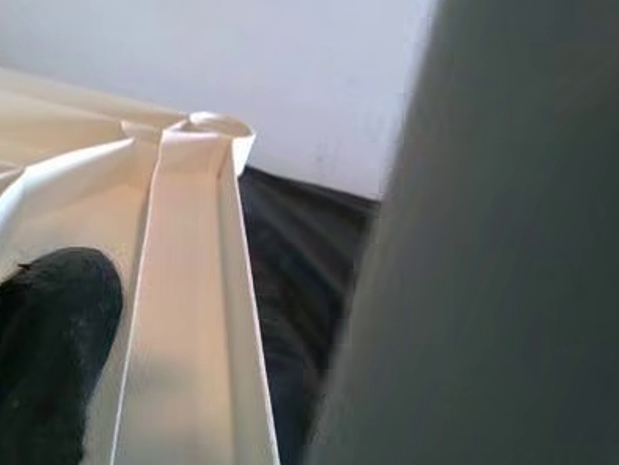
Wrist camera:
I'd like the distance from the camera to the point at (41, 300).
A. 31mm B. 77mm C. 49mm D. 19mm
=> B.
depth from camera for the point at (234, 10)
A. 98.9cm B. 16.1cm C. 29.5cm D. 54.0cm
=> D.
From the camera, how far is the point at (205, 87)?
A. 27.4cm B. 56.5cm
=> B.
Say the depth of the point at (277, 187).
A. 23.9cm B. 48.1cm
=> B.
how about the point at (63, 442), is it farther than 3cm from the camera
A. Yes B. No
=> A.
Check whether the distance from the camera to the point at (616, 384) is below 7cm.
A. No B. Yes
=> A.
